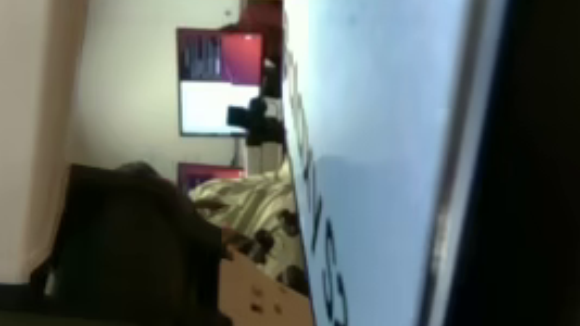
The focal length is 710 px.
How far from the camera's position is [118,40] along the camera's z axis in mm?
3463

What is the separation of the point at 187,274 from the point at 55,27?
0.462ft

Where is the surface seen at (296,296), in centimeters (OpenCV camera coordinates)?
(0.5, 7.0, 37.6)

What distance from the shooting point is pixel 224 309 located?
1.130 feet

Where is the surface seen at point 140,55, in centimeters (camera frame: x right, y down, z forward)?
(-70.8, -51.8, 348.6)

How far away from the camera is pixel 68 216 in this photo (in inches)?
12.60

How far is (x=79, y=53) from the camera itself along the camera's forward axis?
25.5cm

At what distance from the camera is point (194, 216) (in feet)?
1.182

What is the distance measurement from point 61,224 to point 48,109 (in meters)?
0.076

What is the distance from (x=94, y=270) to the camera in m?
0.309

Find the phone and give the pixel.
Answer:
(400,88)

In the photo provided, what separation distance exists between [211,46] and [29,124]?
2872mm

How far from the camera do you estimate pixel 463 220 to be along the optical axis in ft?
0.111

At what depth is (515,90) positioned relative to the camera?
3.1 cm
